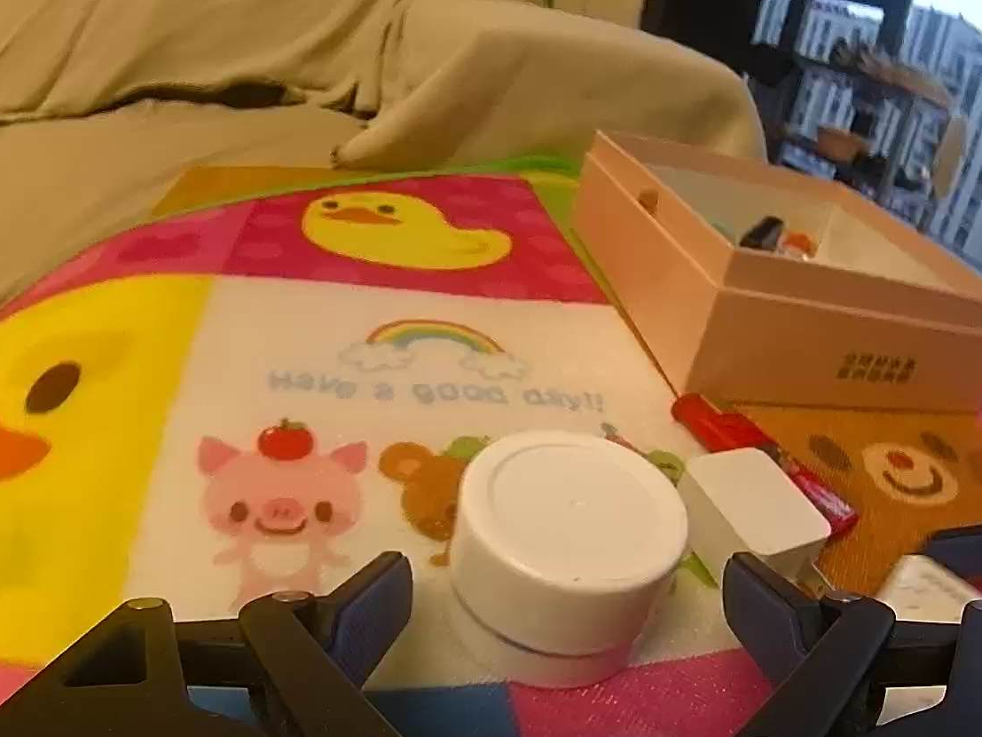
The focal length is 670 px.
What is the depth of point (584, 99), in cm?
49.1
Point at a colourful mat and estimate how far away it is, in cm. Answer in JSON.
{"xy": [120, 384], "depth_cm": 19.7}
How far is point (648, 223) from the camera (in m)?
0.303
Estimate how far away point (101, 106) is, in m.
0.779
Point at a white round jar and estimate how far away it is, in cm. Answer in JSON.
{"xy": [570, 526], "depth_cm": 14.3}
